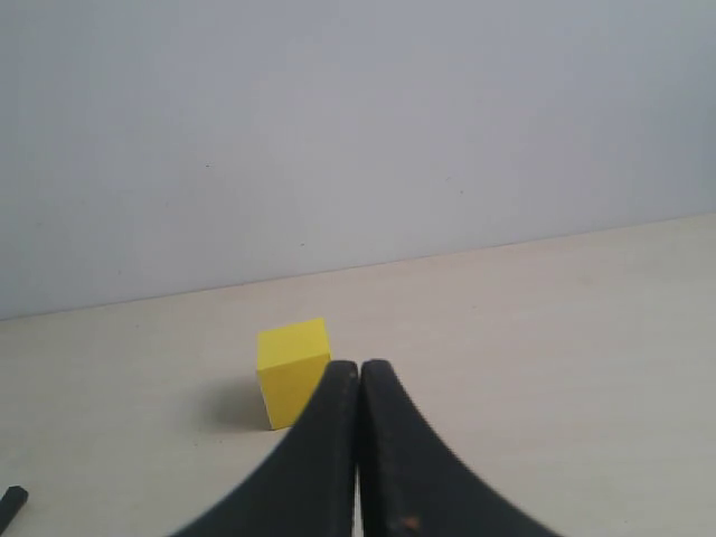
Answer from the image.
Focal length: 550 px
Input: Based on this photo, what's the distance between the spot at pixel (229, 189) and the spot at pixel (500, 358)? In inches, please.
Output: 14.5 in.
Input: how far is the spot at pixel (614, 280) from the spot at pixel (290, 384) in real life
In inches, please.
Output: 13.3 in.
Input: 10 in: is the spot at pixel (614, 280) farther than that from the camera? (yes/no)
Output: Yes.
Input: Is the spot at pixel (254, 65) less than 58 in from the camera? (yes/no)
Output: Yes.
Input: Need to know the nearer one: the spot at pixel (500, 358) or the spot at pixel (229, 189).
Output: The spot at pixel (500, 358).
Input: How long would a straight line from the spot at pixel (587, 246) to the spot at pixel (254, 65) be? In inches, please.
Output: 16.5 in.
